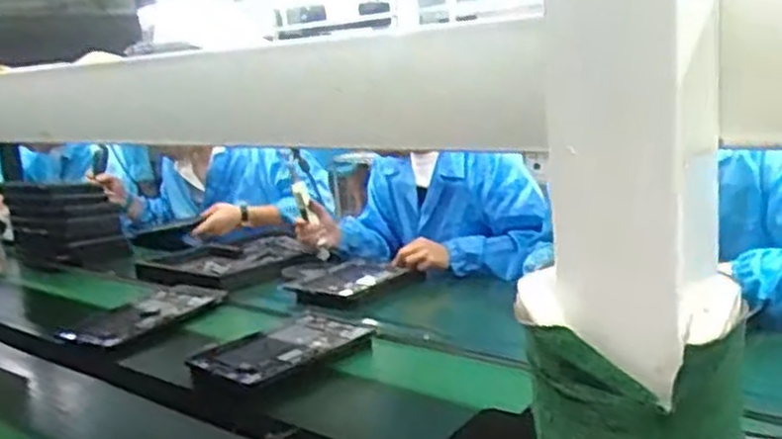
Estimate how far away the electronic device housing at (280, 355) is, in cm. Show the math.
Endpoints: (193, 379), (357, 324)
Real size ~ 27.3 cm
Size in the image = sqrt((357 - 193)**2 + (379 - 324)**2) = 173 px
Focal length ~ 780 px
Depth = focal length * real size / size in the image = 780 * 27.3 / 173 = 123.1 cm
